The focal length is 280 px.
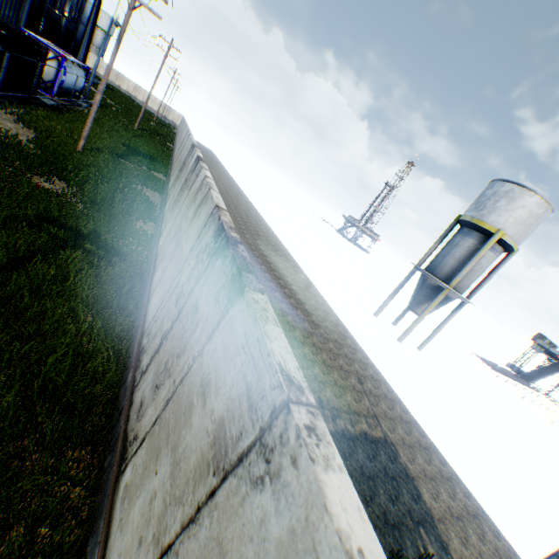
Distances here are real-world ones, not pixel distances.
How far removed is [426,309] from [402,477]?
14.4 meters

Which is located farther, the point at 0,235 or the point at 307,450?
the point at 0,235

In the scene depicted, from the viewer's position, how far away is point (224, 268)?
3.03 m

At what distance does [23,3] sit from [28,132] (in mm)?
6170

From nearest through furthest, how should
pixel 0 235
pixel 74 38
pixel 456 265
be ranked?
pixel 0 235 → pixel 456 265 → pixel 74 38

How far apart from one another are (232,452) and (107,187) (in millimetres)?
13413

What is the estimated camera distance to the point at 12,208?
7062 millimetres

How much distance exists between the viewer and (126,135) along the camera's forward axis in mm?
24641

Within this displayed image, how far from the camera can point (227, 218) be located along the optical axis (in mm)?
4109

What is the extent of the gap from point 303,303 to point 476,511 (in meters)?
10.0

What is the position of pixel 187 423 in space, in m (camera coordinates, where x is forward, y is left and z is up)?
(2.33, 0.77, -1.20)

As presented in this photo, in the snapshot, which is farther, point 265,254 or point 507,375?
point 507,375

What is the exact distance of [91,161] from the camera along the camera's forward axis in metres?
13.7

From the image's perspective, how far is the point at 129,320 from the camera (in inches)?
262

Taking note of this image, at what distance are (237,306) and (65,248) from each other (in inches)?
276

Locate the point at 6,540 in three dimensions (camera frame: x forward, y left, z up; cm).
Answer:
(287, 280, -268)

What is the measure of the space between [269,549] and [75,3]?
5919 centimetres

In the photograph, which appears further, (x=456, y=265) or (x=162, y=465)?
(x=456, y=265)

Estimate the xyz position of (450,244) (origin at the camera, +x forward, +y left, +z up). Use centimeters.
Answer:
(2028, -1239, 257)

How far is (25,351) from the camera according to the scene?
452 centimetres

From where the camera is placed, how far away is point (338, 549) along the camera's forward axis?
977mm

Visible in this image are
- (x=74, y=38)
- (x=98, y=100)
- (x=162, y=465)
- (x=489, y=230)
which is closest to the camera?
(x=162, y=465)

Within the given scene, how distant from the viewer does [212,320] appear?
2.73 meters
